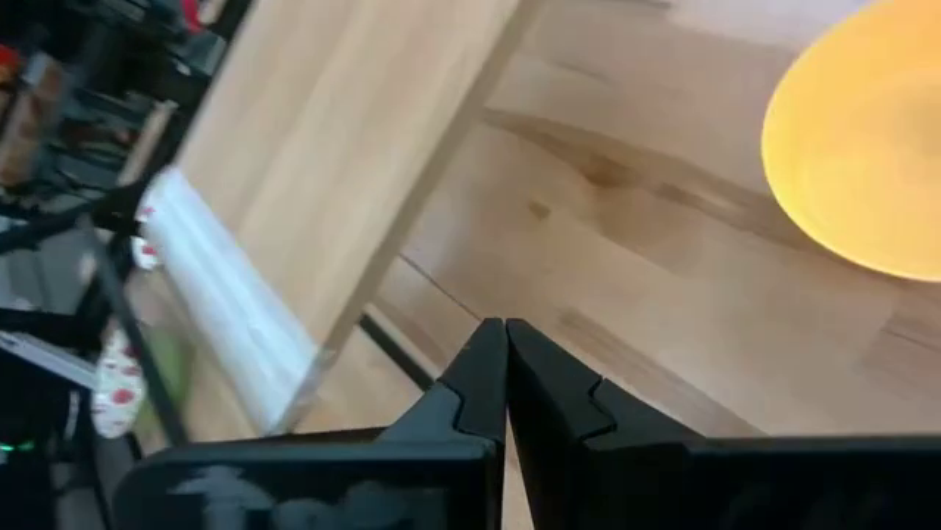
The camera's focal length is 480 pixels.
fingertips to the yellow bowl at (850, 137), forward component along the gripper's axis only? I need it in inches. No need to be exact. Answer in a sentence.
Measured along the approach axis, the fingertips are short of the yellow bowl at (850, 137) by 5 in.
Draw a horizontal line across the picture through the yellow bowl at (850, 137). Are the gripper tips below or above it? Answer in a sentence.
The gripper tips appear below the yellow bowl at (850, 137) in the picture.
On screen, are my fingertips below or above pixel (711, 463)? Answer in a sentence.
The fingertips appear above pixel (711, 463) in the shot.
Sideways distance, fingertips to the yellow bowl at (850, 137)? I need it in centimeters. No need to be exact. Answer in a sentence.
Compared with the fingertips, the yellow bowl at (850, 137) sits off to the side by 17 cm to the right.
